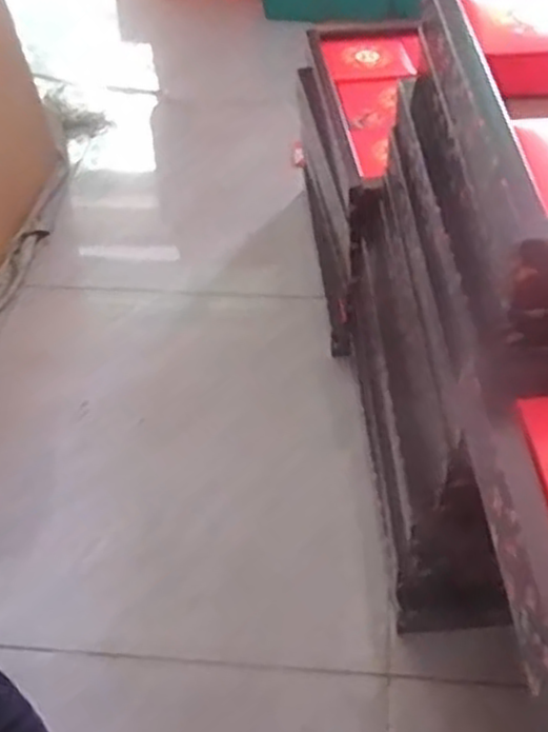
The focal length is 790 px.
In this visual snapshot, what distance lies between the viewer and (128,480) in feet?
3.398

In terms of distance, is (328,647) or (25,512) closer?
(328,647)

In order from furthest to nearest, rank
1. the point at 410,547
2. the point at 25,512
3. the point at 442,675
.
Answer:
the point at 25,512 → the point at 442,675 → the point at 410,547

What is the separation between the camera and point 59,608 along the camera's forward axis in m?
0.908

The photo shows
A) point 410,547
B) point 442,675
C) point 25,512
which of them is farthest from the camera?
point 25,512

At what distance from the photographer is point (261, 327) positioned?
1242mm

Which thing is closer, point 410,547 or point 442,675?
point 410,547

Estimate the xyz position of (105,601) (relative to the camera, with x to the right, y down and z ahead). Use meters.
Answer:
(-0.192, 0.270, 0.911)

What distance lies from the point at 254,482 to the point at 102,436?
22.2 cm

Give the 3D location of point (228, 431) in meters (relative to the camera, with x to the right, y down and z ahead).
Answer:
(-0.062, 0.091, 1.097)

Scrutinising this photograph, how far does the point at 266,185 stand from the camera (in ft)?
4.803

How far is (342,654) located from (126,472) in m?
0.365

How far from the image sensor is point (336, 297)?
3.880 feet

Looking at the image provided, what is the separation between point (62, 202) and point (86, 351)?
1.229 feet

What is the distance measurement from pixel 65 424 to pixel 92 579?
0.845 ft

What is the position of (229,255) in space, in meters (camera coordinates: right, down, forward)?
(-0.076, -0.189, 1.366)

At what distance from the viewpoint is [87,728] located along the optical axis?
822 mm

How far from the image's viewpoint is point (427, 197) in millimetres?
748

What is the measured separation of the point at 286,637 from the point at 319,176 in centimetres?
79.1

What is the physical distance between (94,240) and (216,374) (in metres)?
0.378

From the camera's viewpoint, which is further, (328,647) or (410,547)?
(328,647)

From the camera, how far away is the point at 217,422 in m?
1.106

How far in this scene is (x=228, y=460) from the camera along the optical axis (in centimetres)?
106.5
